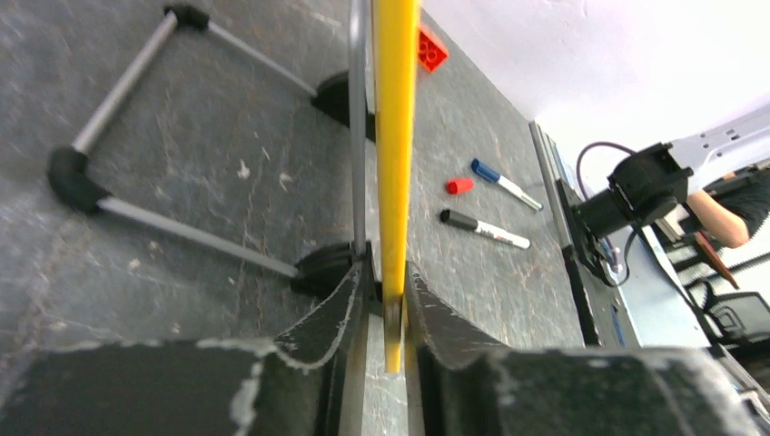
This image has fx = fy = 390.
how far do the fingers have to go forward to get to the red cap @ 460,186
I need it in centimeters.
17.0 cm in the pointing direction.
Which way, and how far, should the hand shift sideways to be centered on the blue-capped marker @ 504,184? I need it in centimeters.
From here, 13.4 cm to the right.
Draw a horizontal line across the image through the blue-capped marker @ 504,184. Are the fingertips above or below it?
The fingertips appear below the blue-capped marker @ 504,184 in the image.
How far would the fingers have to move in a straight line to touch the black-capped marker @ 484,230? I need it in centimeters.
Looks like 21.9 cm.
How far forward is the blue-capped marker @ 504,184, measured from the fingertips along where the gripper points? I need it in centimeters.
The blue-capped marker @ 504,184: 24.0 cm.
